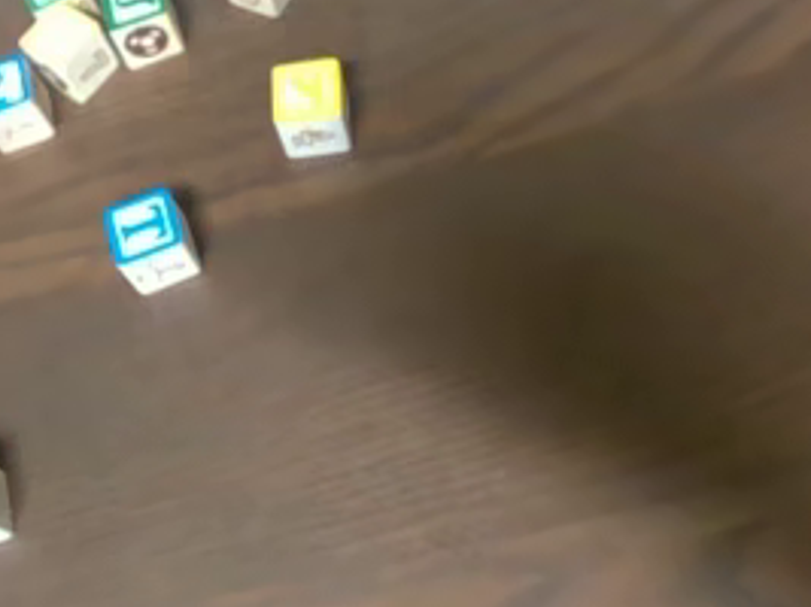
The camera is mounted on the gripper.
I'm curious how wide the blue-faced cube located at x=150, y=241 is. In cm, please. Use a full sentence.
Side to side, the width of the blue-faced cube located at x=150, y=241 is about 3.3 centimetres.
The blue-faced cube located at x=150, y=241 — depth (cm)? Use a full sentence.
Judging by eye, the blue-faced cube located at x=150, y=241 is 41.6 centimetres from the camera.
